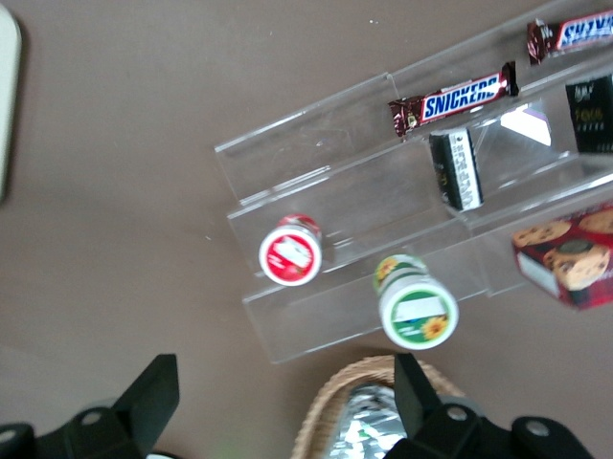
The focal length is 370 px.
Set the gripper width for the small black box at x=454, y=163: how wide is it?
0.036m
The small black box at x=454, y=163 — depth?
0.335m
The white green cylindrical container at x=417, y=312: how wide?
0.053m
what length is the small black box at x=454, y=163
0.075m
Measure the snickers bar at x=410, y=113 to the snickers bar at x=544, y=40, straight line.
0.158m
